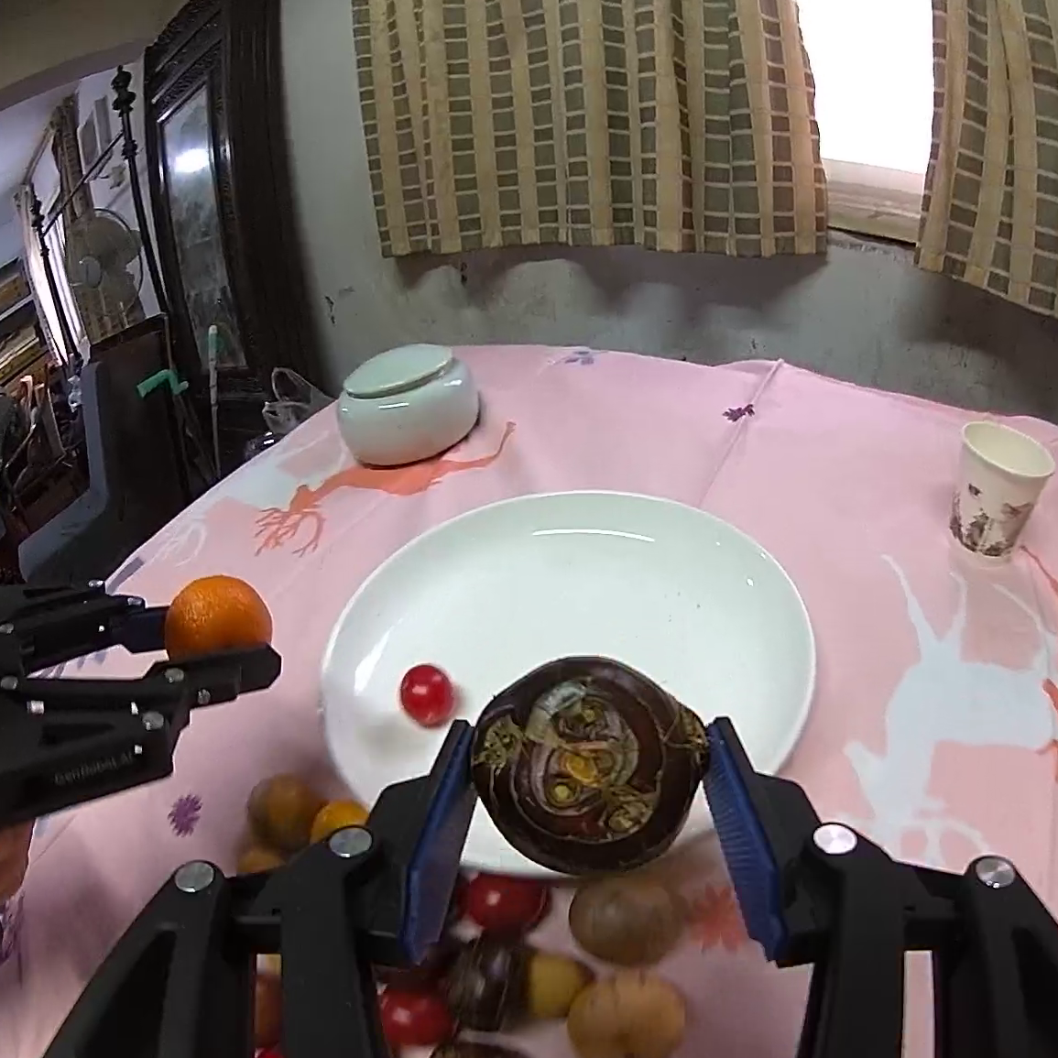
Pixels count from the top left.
Grasp planning: width of the dark wrinkled fruit located at column 584, row 759 in metres?
0.044 metres.
Which is more close to camera, the paper cup located at column 1007, row 470 or the dark wrinkled fruit located at column 584, row 759?
The dark wrinkled fruit.
Give an estimate of the distance between the white oval ceramic plate located at column 656, row 585 and the dark wrinkled fruit located at column 584, row 759. I need it in metres.
0.245 metres.
